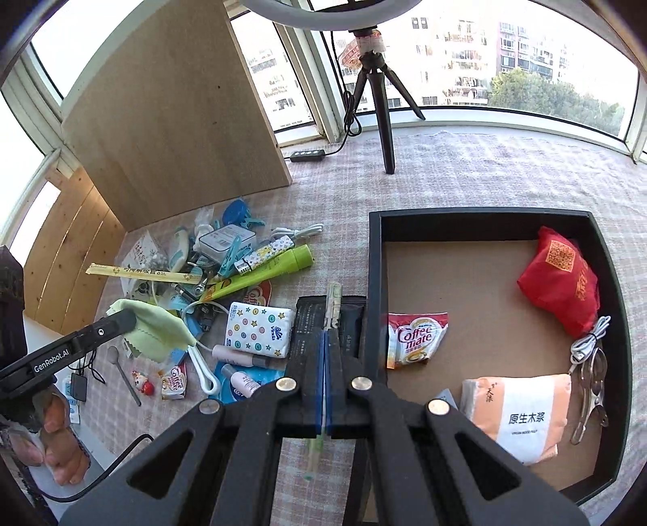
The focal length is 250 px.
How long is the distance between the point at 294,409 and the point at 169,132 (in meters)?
0.476

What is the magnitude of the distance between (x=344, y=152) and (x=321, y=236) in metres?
0.190

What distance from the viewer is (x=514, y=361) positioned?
188 millimetres

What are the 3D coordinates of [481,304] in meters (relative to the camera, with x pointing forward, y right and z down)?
(0.228, 0.169, 0.038)

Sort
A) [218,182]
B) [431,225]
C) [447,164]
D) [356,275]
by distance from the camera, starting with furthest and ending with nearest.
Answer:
[218,182] > [447,164] > [356,275] > [431,225]

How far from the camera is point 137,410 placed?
0.281 m

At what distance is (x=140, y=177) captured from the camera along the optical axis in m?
0.413

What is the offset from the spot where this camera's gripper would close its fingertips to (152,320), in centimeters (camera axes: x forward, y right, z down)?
(3.3, -13.9, 0.5)

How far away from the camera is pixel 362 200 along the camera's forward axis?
0.345 metres

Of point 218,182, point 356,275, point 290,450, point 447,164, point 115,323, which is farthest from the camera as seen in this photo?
point 218,182

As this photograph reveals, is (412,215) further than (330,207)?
No

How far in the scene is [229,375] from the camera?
0.250 meters

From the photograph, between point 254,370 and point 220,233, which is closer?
point 254,370

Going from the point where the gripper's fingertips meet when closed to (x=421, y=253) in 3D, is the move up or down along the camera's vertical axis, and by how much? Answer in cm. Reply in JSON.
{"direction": "up", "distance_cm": 5.6}

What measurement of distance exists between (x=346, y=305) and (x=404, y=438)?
21.7 centimetres

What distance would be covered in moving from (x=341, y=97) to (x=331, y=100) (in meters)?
0.038

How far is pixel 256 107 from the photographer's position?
0.301 meters

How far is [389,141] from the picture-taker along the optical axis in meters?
0.325

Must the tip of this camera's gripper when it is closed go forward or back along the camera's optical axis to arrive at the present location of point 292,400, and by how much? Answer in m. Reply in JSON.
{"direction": "back", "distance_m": 0.054}

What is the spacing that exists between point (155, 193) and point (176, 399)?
430mm

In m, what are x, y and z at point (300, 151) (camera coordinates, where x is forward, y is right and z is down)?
(0.436, -0.045, -0.224)

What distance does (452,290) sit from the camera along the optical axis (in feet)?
0.808

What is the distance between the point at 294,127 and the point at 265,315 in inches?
16.20

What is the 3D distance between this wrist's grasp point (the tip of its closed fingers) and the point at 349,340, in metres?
0.125

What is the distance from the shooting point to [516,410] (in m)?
0.131

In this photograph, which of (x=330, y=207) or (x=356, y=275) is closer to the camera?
(x=356, y=275)

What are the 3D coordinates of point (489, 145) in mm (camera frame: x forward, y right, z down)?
(334, 297, -224)
